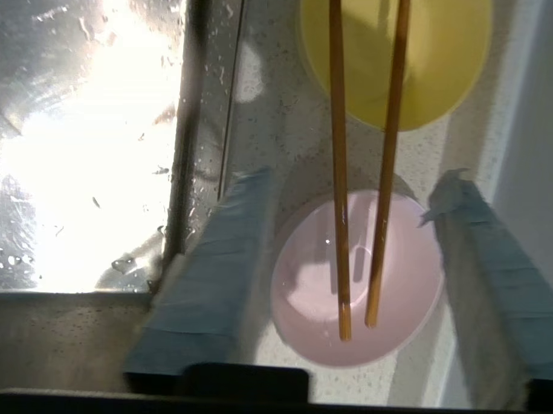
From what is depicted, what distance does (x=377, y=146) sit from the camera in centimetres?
27.7

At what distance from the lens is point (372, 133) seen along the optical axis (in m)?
0.274

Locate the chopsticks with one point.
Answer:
[340,171]

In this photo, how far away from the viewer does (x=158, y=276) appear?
45.6 centimetres

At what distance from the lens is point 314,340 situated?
285mm

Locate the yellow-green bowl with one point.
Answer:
(443,62)

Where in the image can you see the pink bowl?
(304, 291)

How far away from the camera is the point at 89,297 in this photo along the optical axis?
0.437 meters
